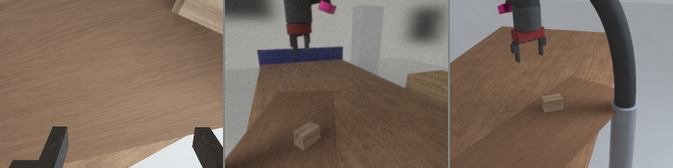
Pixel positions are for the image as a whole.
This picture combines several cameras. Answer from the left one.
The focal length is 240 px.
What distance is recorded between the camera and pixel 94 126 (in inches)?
16.30

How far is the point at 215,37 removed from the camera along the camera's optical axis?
0.351 metres

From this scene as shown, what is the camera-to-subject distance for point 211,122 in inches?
15.85

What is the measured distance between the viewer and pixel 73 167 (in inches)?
17.72

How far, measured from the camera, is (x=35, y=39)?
1.188ft

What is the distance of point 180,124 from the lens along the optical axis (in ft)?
1.334

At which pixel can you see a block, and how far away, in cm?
[206, 8], 29.6 cm

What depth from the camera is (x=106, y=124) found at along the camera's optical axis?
0.412 metres

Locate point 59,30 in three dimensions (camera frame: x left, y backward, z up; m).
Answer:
(0.075, -0.356, 0.078)

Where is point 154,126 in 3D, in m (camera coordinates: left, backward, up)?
(-0.072, -0.409, -0.071)

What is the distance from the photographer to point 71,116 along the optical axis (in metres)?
0.409
